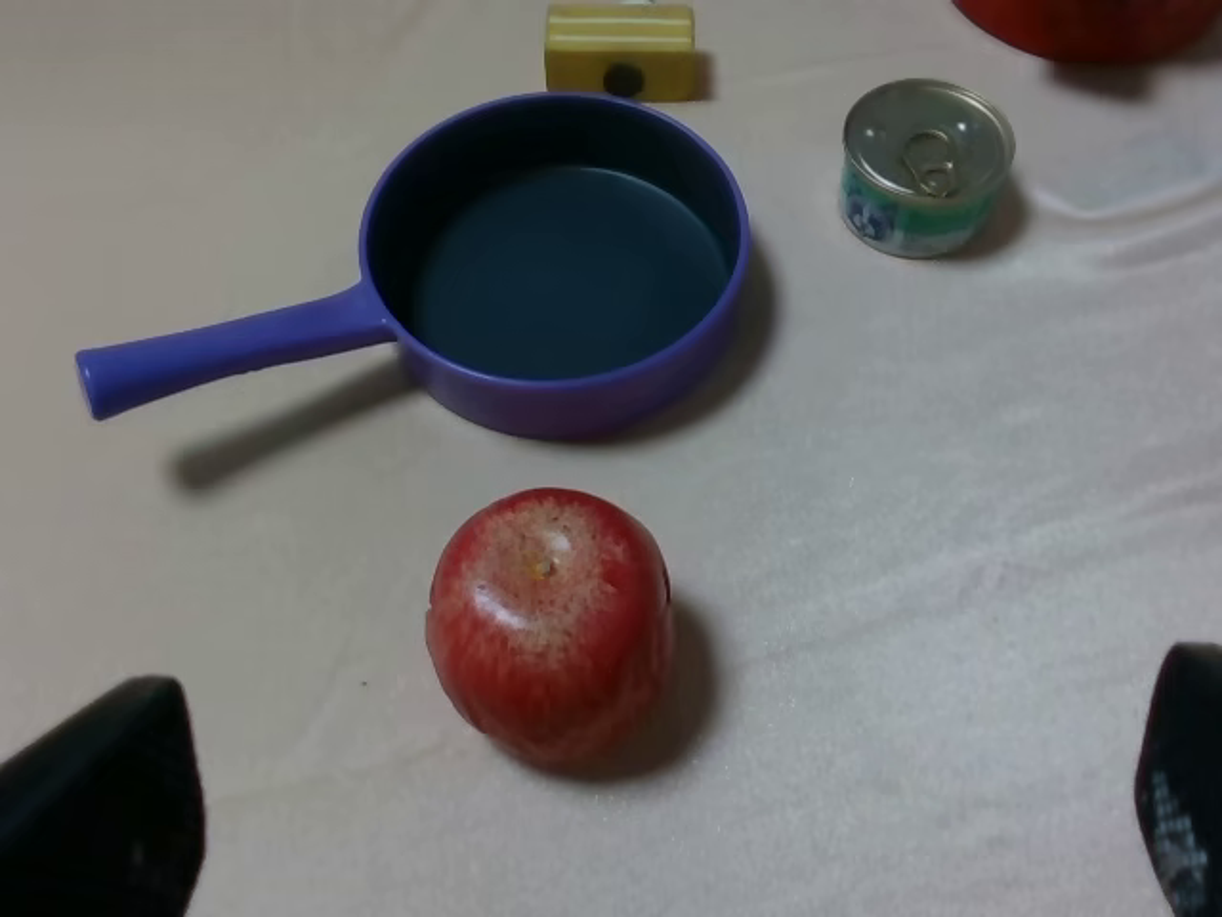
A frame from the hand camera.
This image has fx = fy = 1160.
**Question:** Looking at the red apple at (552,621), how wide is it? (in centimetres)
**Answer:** The width across the red apple at (552,621) works out to 7.1 centimeters.

